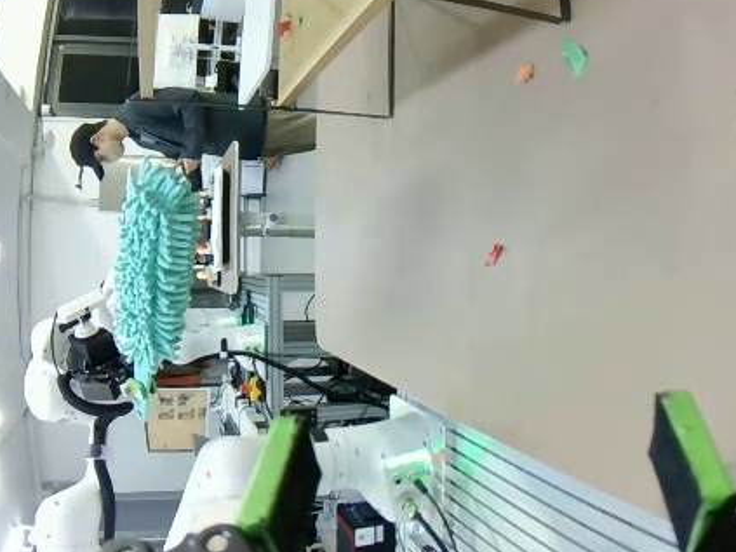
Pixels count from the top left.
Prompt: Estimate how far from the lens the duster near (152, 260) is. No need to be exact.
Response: 26 inches.

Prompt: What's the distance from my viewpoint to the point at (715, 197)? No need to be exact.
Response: 14 inches.

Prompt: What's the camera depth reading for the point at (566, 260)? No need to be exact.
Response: 19 inches.

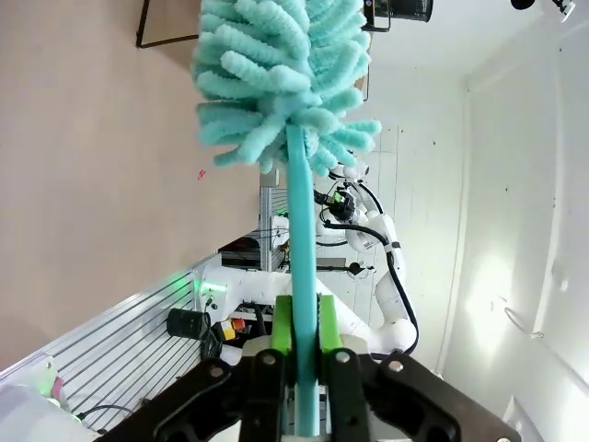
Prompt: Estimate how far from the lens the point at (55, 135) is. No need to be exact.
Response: 11 inches.

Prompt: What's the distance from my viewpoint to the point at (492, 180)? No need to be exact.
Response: 114 inches.

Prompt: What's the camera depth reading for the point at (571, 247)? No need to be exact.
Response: 63 inches.

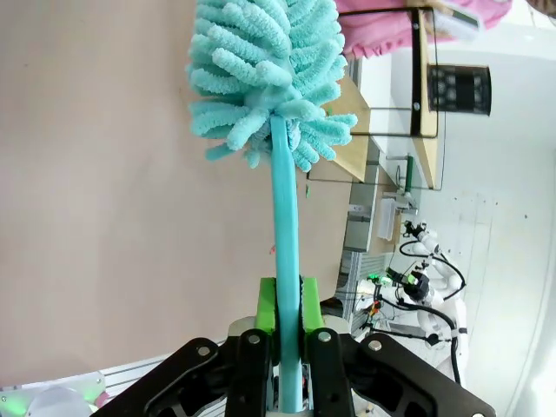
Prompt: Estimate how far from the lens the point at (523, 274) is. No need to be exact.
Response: 112 inches.

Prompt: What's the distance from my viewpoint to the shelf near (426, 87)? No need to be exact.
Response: 14 inches.

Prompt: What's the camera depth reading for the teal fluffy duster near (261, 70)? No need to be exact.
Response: 5 inches.

